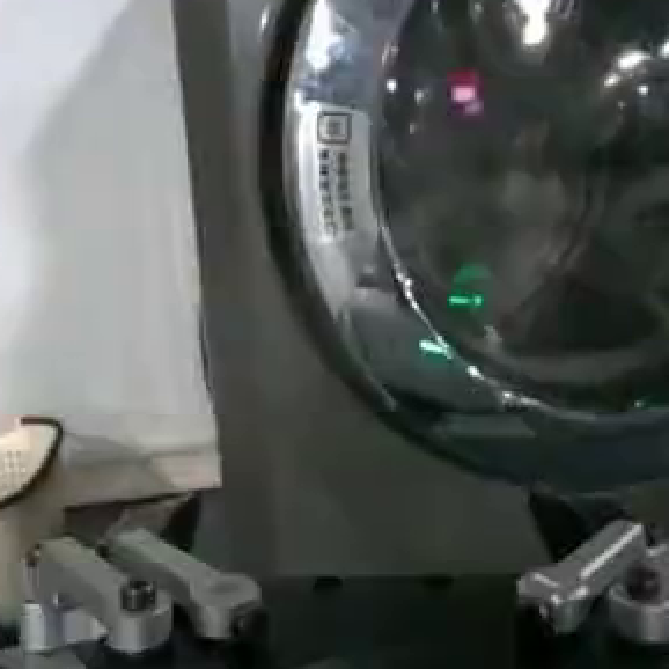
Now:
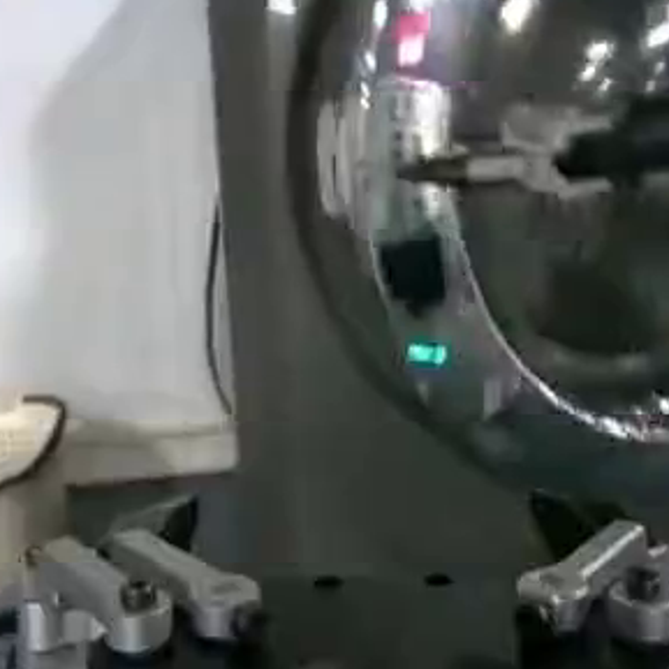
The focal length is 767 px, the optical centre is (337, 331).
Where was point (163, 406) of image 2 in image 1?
[159, 424]
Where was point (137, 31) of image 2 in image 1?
[123, 58]
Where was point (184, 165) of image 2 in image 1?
[173, 187]
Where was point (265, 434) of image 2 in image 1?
[249, 441]
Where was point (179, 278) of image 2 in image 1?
[172, 298]
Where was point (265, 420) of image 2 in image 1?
[244, 429]
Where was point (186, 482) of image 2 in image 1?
[186, 499]
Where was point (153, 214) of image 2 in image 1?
[145, 235]
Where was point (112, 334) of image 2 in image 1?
[108, 355]
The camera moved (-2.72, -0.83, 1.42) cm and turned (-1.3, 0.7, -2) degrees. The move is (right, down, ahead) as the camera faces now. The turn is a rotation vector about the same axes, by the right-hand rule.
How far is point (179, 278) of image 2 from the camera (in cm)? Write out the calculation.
Match in image 1: (172, 298)
Lens distortion: small
Corrected for the turn = (172, 298) rotated by (1.3, -0.7, 2) degrees = (164, 275)
Shift in x = 164 − 179 = -15 px
Pixels from centre = 164 − 337 = -173 px
Depth = (focal length × move right − pixels from centre × move ahead) / shift = (767 × (-2.72) − (-173) × 1.42) / (-15) = (-2086.24 − (-245.66)) / (-15) = -1840.58 / (-15) = 122.7 cm
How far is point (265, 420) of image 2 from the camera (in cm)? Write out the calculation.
Match in image 1: (244, 429)
Lens distortion: small
Corrected for the turn = (244, 429) rotated by (1.3, -0.7, 2) degrees = (232, 408)
Shift in x = 232 − 265 = -33 px
Pixels from centre = 232 − 337 = -105 px
Depth = (focal length × move right − pixels from centre × move ahead) / shift = (767 × (-2.72) − (-105) × 1.42) / (-33) = (-2086.24 − (-149.1)) / (-33) = -1937.14 / (-33) = 58.7 cm
